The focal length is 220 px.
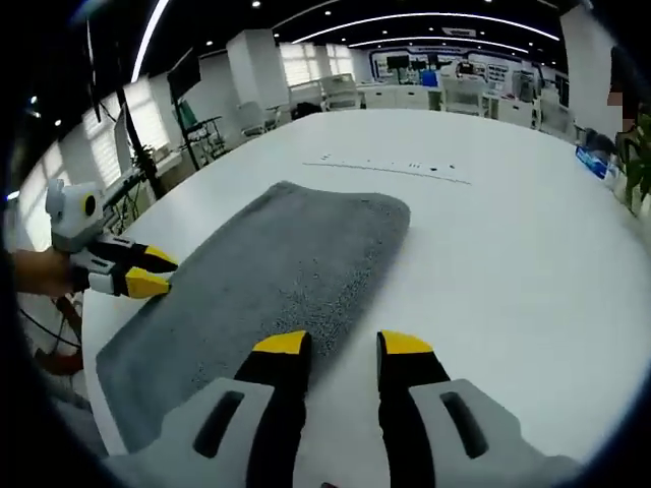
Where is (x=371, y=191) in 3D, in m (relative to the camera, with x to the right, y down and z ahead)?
(0.044, -0.058, 0.268)

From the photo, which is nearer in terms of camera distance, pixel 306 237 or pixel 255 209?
pixel 306 237

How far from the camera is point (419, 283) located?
0.155 metres

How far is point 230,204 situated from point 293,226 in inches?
7.12

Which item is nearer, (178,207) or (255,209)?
(255,209)

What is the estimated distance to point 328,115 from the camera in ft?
2.702

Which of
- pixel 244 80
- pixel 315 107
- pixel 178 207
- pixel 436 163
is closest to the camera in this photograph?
pixel 436 163

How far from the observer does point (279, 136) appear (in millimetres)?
656

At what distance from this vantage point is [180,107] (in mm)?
1173

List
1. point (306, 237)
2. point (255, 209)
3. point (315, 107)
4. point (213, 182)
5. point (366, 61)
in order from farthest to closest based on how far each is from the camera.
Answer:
point (366, 61) → point (315, 107) → point (213, 182) → point (255, 209) → point (306, 237)

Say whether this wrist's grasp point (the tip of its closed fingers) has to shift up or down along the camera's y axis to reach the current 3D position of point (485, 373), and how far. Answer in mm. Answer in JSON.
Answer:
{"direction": "down", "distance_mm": 30}

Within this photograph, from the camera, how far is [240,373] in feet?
0.212

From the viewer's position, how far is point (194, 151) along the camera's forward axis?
165.4cm

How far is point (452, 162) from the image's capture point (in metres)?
0.302

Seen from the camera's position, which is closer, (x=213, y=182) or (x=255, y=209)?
(x=255, y=209)

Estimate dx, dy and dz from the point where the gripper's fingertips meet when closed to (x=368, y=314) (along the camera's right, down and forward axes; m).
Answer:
(0.011, -0.001, 0.016)

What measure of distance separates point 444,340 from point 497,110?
253.8 cm

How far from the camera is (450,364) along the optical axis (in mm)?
103

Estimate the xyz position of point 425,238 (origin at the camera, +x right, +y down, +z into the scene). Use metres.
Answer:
(0.082, 0.001, 0.189)

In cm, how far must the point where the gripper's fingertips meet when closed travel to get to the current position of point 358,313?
0.8

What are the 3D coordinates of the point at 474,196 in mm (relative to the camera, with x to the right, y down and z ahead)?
(170, -50, 224)

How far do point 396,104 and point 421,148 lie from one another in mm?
2299

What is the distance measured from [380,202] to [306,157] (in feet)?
0.880

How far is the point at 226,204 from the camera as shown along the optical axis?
324mm

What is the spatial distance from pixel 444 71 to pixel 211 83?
14.453ft

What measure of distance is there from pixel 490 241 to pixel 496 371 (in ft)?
0.404

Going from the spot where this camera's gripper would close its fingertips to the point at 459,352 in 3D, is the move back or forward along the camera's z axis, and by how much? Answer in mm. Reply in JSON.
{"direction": "back", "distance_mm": 21}
